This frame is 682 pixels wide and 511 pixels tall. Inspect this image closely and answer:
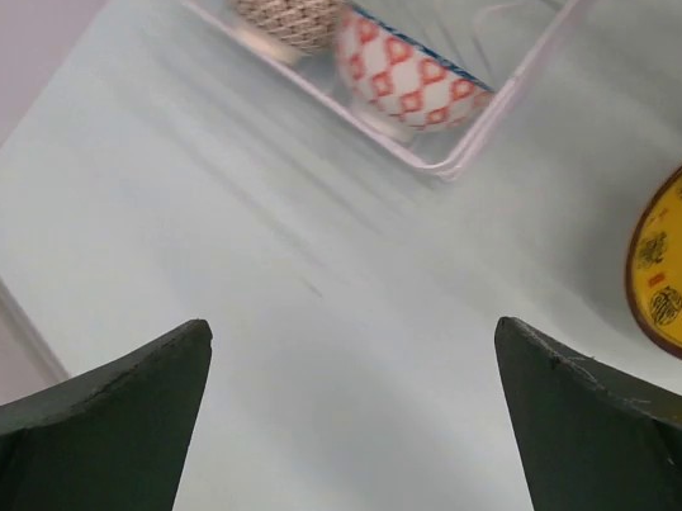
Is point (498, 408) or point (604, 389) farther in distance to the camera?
point (498, 408)

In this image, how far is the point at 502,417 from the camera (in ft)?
1.189

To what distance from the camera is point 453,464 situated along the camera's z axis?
37.0cm

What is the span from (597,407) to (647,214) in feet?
0.741

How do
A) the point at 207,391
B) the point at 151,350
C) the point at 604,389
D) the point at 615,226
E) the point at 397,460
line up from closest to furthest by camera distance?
the point at 604,389 → the point at 151,350 → the point at 615,226 → the point at 397,460 → the point at 207,391

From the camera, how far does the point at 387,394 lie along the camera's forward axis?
39.2 cm

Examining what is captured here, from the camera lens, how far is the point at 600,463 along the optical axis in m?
0.082

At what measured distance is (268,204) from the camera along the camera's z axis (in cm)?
44.2

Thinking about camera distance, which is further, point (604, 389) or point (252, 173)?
point (252, 173)

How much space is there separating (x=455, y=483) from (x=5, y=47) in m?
0.565

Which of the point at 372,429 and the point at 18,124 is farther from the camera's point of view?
the point at 18,124

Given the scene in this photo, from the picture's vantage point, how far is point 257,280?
43.8cm

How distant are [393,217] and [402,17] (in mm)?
170

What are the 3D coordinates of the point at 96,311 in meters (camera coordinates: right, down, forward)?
(-0.239, 0.054, 0.491)

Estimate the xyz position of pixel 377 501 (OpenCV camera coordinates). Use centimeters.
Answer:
(2.8, 19.2, 38.6)

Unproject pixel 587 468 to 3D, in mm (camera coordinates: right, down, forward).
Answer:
(44, 38, 87)

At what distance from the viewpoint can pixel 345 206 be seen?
0.419 meters

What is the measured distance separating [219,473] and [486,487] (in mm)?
225

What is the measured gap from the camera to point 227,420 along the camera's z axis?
1.425 ft

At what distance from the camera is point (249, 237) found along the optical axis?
0.445 m

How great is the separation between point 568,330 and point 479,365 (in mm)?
69

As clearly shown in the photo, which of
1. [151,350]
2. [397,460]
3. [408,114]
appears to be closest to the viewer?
[151,350]

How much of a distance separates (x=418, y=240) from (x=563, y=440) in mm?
304
